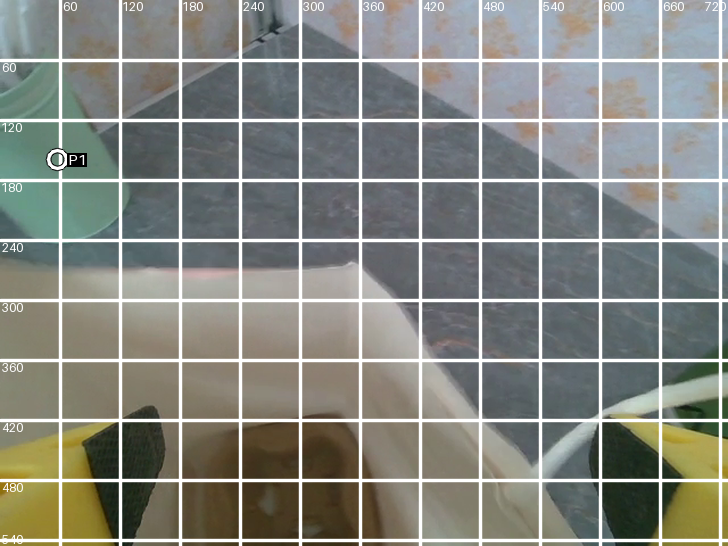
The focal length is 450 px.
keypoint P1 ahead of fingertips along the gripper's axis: 29.9 cm
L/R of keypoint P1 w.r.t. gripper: Left
